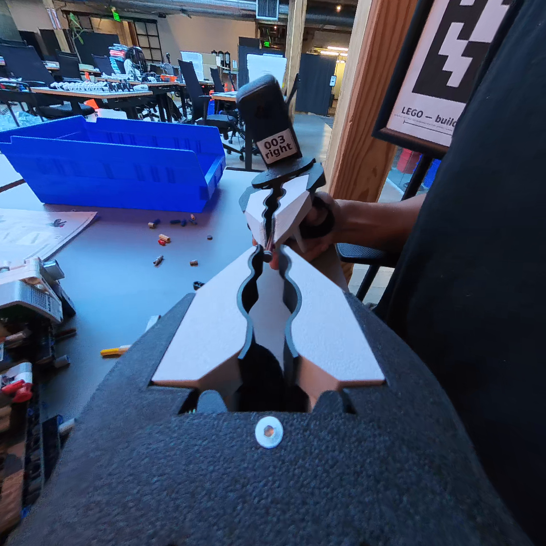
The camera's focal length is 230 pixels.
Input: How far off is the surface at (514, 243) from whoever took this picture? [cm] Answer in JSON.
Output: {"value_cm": 15.6}
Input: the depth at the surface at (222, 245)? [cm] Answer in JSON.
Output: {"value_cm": 33.2}
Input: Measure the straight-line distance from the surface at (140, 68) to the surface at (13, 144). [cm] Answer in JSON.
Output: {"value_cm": 467.5}
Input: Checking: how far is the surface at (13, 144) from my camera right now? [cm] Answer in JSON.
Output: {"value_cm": 31.7}
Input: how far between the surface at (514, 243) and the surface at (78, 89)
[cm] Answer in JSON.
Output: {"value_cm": 371.1}
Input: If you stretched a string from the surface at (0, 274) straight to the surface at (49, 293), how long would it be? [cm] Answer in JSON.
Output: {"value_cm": 3.0}
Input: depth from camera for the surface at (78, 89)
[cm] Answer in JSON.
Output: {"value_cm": 242.4}
